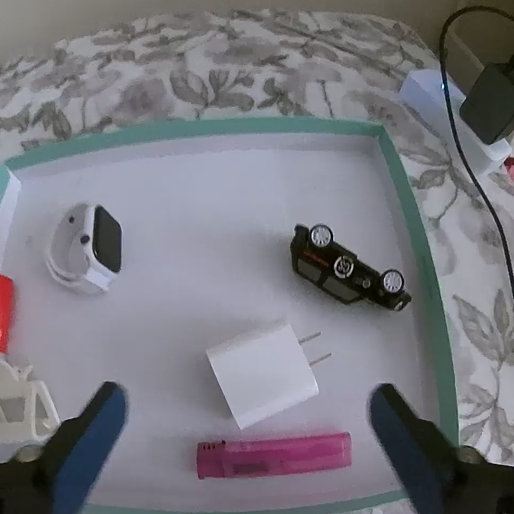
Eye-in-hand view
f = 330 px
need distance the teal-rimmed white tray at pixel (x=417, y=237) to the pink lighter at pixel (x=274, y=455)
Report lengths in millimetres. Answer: It's about 149mm.
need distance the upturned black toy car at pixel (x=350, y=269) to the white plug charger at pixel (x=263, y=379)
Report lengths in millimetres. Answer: It's about 70mm.
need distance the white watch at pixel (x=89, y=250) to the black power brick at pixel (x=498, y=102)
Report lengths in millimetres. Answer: It's about 308mm.
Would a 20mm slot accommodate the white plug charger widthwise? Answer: no
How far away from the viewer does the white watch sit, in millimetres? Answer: The depth is 163mm.
